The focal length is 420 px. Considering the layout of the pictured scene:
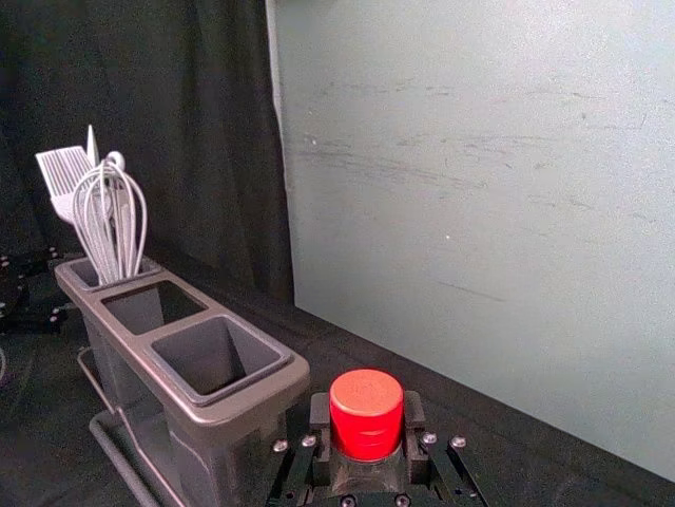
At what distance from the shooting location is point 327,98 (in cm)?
81.9

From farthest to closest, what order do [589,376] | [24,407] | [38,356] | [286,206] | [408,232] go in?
[286,206] > [408,232] > [589,376] > [38,356] > [24,407]

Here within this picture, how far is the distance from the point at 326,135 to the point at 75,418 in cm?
64.9

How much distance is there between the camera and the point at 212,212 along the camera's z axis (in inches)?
37.25

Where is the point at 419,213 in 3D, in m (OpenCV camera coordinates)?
(0.150, -0.074, 0.754)

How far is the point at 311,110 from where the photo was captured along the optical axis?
856 mm

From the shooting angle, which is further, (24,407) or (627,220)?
(627,220)

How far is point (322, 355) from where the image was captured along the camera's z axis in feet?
1.572

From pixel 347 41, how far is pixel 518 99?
33.3 centimetres

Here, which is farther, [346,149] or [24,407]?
[346,149]

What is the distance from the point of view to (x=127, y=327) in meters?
0.249

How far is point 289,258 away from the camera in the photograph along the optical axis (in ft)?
3.302

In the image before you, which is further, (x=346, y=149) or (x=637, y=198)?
(x=346, y=149)

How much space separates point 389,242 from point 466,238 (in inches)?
6.44

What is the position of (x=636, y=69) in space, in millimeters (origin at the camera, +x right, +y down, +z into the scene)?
(357, -221, 490)

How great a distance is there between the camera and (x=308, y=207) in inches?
37.23

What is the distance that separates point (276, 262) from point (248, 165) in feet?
0.767

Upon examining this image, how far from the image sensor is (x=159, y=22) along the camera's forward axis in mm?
771

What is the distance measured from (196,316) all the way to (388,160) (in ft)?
1.942

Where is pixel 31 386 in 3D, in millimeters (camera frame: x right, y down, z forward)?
(-319, 137, 429)

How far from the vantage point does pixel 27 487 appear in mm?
322

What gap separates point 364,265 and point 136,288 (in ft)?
2.094

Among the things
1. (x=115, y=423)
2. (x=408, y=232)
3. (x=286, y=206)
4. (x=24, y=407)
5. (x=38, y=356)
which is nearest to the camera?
(x=115, y=423)
